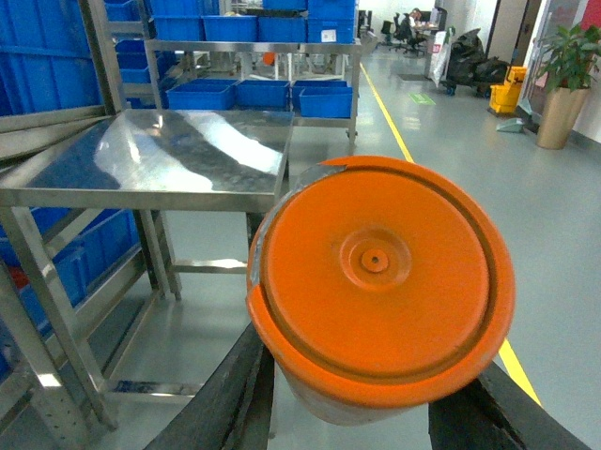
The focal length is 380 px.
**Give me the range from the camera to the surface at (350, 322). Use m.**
0.064m

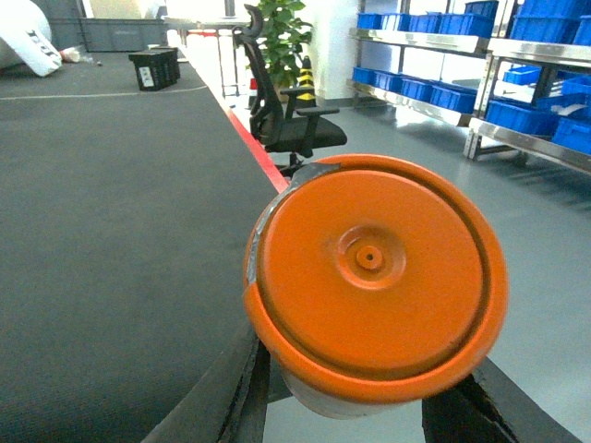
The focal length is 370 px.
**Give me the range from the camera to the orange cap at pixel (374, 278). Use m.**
0.066m

